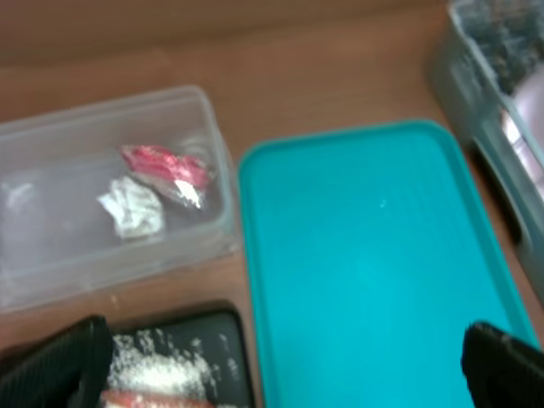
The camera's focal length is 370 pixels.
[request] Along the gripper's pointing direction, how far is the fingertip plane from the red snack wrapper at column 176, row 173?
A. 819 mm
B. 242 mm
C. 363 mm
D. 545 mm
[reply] C
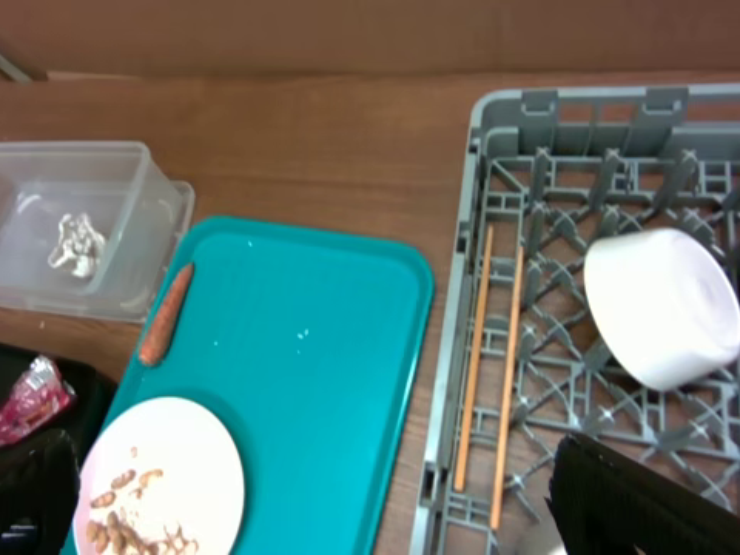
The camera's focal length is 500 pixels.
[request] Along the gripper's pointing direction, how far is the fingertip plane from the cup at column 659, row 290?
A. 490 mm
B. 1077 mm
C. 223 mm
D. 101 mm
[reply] C
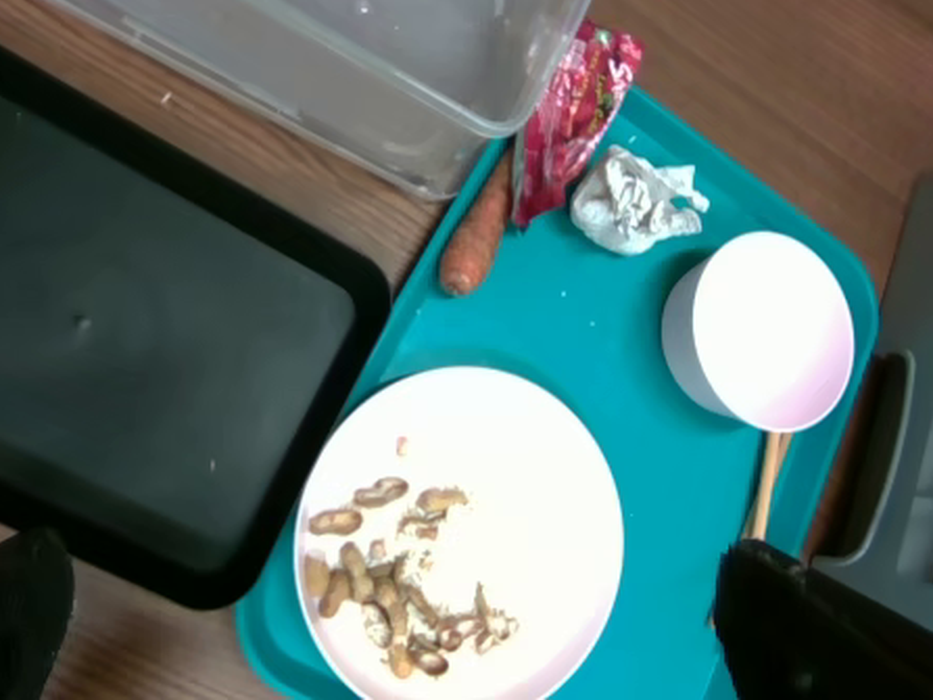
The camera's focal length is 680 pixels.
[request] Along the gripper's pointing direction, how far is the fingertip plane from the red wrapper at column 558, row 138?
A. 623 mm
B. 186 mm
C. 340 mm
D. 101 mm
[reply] C
